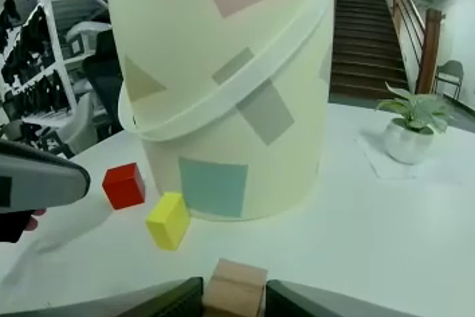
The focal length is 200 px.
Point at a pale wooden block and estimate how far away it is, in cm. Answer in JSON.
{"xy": [236, 289], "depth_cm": 9.9}
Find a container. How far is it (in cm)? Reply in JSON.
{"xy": [219, 66], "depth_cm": 9.0}
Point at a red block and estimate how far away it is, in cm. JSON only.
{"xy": [122, 186], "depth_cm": 16.2}
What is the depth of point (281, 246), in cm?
13.2
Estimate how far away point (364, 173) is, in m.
0.188
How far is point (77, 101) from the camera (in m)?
1.242
